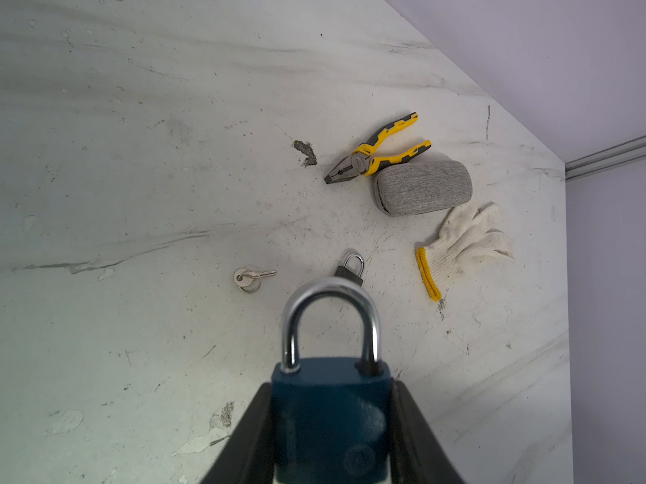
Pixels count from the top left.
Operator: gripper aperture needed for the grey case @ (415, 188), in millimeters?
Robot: approx. 58 mm
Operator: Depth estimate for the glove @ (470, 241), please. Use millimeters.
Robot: approx. 403 mm
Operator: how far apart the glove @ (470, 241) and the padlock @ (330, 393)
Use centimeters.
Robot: approx. 38.2 cm
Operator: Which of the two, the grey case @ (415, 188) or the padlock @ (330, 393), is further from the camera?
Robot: the grey case
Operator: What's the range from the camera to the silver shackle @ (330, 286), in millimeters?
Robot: approx. 85 mm
